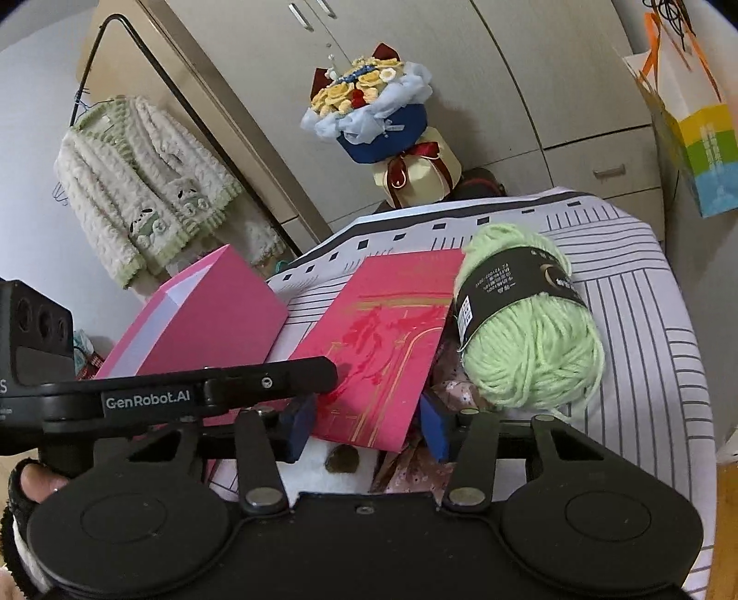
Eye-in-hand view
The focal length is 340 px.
Prompt: Measured from the camera, is the striped table near 646,323 farther than the spot at 132,393? (yes/no)
Response: yes

Prompt: How far would I have to move to get from the striped table near 646,323 to the white plush toy near 313,470 in a straight line, in mm? Answer in a sentence.
Response: My estimate is 219 millimeters.

Prompt: How far back from the spot at 649,377 is the spot at 637,325 along the optical axis, in mm? Tell me briefly.
Response: 25 millimeters behind.

Prompt: what is distance of the white plush toy near 313,470 to the camera
Answer in mm. Answer in a sentence.
Response: The white plush toy near 313,470 sits about 158 millimeters away.

Prompt: Along the viewing direction, how far away is the spot at 351,207, in mm? Tell me briefly.
Response: Somewhere near 1029 millimeters.

Prompt: which is nearer, the spot at 556,251 or the spot at 167,61
Answer in a sentence.
Response: Pretty sure it's the spot at 556,251.

